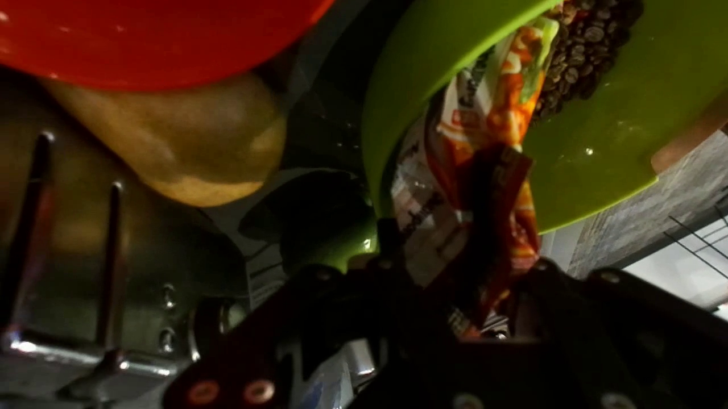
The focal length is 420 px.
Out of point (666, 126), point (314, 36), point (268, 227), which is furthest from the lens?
point (268, 227)

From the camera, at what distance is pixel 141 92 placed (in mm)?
149

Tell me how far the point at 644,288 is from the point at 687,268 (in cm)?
581.2

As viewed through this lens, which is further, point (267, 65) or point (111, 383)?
point (267, 65)

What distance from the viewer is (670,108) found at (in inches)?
9.30

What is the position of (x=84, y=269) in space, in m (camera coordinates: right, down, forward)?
(-0.095, 0.022, 0.141)

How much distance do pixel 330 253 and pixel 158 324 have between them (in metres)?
0.12

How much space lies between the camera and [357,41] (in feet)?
0.71

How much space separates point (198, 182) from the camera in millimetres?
173

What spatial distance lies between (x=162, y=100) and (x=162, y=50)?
0.02 metres

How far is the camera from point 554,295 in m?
0.11

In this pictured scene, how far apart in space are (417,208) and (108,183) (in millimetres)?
124

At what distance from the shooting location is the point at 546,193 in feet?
0.94

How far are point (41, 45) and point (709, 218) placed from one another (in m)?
6.03

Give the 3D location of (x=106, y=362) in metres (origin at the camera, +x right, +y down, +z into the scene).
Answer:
(-0.073, 0.044, 0.117)

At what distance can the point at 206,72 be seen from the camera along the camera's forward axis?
5.68 inches

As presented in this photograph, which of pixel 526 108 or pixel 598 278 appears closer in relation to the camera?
pixel 598 278

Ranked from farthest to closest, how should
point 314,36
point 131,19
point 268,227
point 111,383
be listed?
point 268,227, point 314,36, point 131,19, point 111,383

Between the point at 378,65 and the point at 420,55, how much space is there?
0.04 metres

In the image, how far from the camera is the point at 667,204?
3.82 meters

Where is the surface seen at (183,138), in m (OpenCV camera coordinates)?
(-0.070, -0.026, 0.161)

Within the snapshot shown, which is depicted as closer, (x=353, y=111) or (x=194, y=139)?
(x=194, y=139)

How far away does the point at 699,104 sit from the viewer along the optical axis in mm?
225
